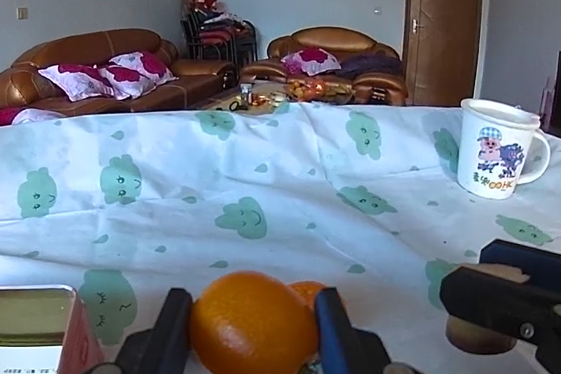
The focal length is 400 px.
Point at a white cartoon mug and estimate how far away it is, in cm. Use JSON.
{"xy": [499, 134], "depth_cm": 35.7}
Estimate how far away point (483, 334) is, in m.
0.124
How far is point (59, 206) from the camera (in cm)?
35.9
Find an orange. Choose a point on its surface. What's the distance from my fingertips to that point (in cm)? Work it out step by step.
Where the fingertips would meet: at (252, 302), depth ≈ 13.1 cm
Orange: at (251, 327), depth ≈ 10.2 cm
Ahead = object depth - fingertip depth = 10.2 - 13.1 = -2.9 cm
Right of the fingertips ≈ 0.0 cm
Down from the fingertips ≈ 0.0 cm
Straight-line distance = sqrt(ahead^2 + right^2 + down^2) = sqrt((-2.9)^2 + 0.0^2 + 0.0^2) = 2.9 cm
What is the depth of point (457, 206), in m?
0.374
